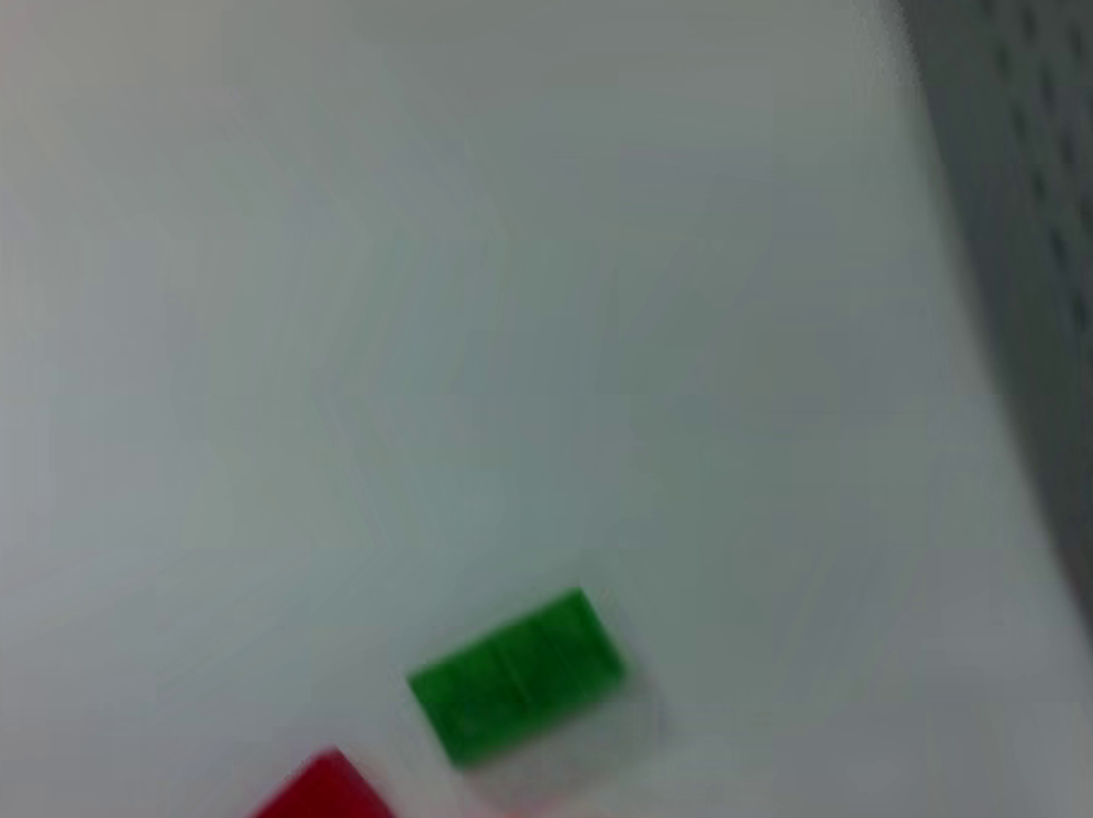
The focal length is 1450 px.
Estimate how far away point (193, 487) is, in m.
0.246
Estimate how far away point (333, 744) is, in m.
0.236
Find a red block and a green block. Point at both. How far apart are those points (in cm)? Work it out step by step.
Red block: pixel (328, 816), depth ≈ 22.8 cm
Green block: pixel (542, 667), depth ≈ 23.7 cm
Difference in the image plane ≈ 4.1 cm
Depth difference = 23.7 - 22.8 = 0.9 cm
Total distance = √(difference in the image plane² + depth difference²) = √(4.1² + 0.9²) = 4.2 cm
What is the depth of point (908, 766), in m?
0.239
